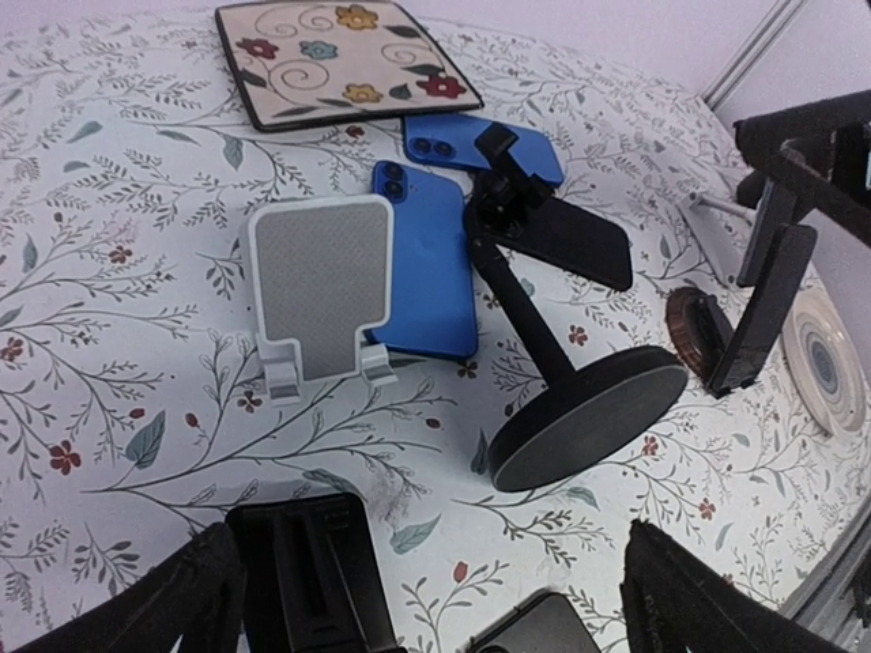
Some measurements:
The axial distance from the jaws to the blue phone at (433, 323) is 185mm.
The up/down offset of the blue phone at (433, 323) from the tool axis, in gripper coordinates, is 33mm down.
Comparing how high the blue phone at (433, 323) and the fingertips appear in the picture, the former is higher.
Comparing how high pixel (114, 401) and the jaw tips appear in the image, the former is higher.
